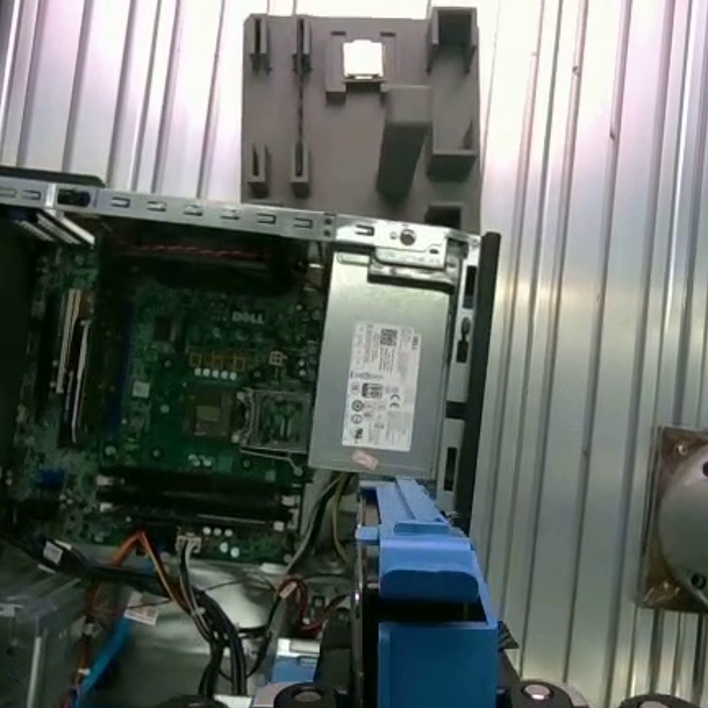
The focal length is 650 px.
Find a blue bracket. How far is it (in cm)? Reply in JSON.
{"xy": [440, 662], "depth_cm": 11.4}
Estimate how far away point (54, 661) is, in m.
0.43
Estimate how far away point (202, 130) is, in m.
0.57
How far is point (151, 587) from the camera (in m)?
0.48
